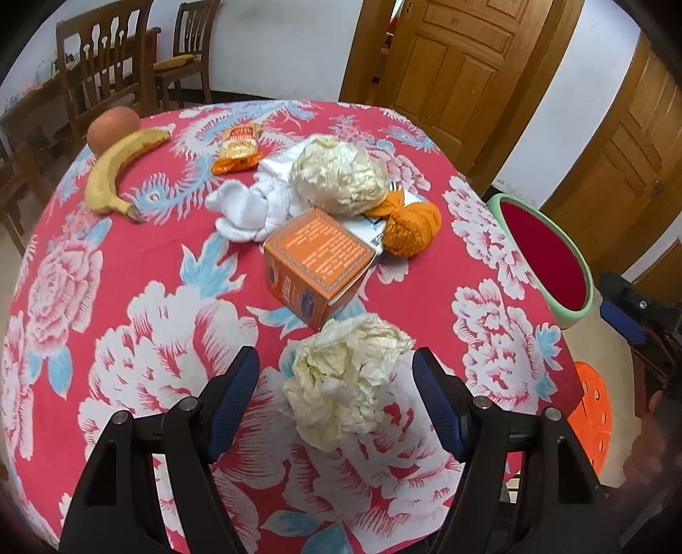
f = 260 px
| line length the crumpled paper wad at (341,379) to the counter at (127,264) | 17.9 centimeters |
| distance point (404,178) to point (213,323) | 24.8 centimeters |
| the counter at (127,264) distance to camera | 15.4 centimeters |
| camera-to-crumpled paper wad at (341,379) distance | 11.1 centimeters |
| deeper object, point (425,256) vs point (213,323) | point (425,256) |
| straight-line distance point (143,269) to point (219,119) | 26.2 centimeters |
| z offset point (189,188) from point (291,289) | 6.4 centimeters |
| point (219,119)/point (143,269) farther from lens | point (219,119) |
